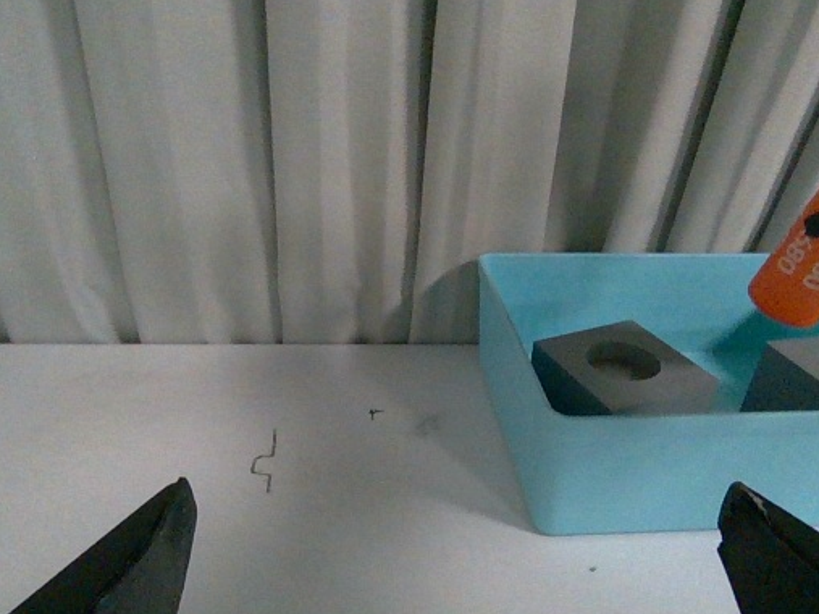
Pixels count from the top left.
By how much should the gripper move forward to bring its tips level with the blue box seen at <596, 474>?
21.7 cm

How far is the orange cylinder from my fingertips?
34.9 cm

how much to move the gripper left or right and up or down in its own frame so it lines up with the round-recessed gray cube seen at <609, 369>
Right 15.0 cm, down 16.8 cm

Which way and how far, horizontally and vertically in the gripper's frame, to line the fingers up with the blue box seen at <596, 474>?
Right 11.7 cm, down 18.4 cm

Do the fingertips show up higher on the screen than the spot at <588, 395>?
No

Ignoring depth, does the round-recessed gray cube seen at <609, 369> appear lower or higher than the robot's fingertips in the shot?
Higher

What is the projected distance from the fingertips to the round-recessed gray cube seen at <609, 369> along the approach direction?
31.2 cm

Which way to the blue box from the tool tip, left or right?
Right

